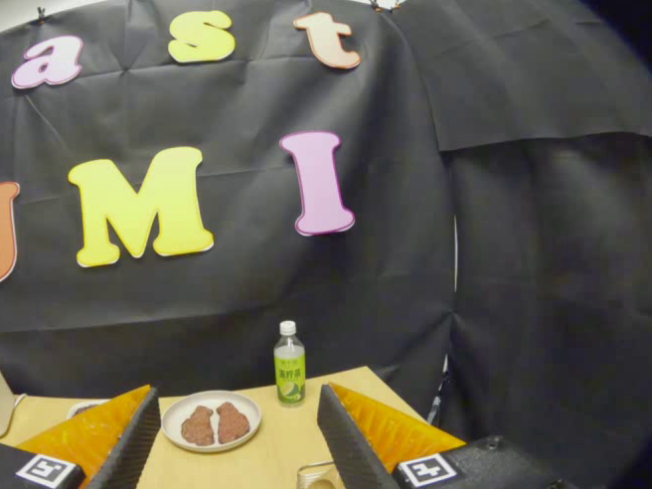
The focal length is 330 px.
> Which is further into the scene, the surface at (137, 233) or the surface at (468, 317)?
My answer is the surface at (468, 317).
> depth of the surface at (464, 310)
Depth: 96.5 cm.
> How far is the surface at (413, 376) to the surface at (37, 327)?
The distance is about 117.8 cm.
> How much distance separates the camera from the surface at (226, 277)?
75.4 cm.
> How far is the surface at (37, 327) from me, looking through this camera?
It's roughly 52.5 cm from the lens.
> Give me the range from the camera to the surface at (357, 244).
I'd estimate 90.5 cm.
> Can you tell how far the surface at (413, 376) is from the camera?
98.9 cm or so.
